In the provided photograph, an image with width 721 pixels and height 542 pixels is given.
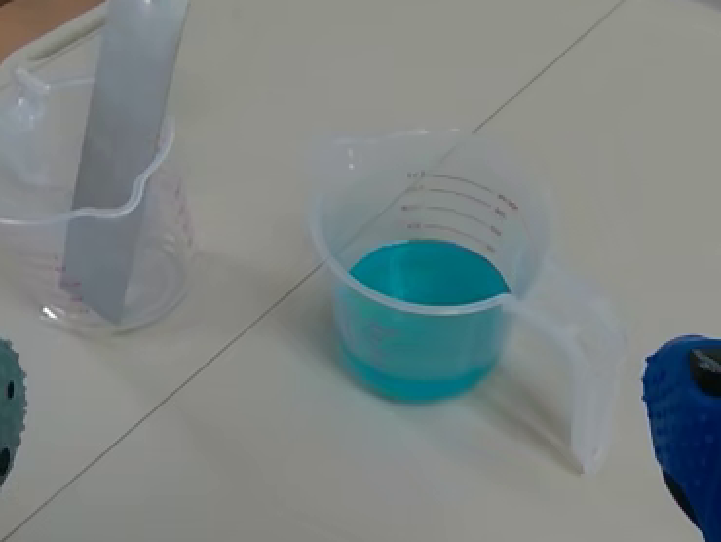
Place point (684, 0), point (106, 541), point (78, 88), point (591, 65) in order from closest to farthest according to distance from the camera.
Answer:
point (106, 541)
point (78, 88)
point (591, 65)
point (684, 0)

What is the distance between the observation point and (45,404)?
34.5cm

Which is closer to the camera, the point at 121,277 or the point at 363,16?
the point at 121,277

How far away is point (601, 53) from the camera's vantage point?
0.491 meters

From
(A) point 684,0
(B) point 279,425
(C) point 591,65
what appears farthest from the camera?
(A) point 684,0

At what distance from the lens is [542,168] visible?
42.7cm

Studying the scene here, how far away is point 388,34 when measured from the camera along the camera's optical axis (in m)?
0.517

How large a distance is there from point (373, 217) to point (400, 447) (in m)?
0.101

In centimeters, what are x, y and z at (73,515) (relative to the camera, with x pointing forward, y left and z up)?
(30.9, 11.7, -10.0)

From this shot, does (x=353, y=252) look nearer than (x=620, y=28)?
Yes

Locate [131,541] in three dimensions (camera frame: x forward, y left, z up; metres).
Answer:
(0.301, 0.092, -0.108)

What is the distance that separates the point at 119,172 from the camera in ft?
1.149

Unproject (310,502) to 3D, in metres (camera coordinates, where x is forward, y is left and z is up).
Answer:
(0.308, 0.020, -0.095)

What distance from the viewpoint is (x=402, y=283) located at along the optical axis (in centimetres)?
35.4

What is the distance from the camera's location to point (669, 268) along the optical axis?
1.237 ft

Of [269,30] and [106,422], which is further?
[269,30]

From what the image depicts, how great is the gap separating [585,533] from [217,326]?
0.630ft

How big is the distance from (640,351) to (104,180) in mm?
258

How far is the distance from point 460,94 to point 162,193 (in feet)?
0.709

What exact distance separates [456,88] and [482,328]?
0.230 meters

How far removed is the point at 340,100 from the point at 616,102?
6.55 inches

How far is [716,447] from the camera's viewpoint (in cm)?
9.4

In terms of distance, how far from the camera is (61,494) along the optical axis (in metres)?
0.316
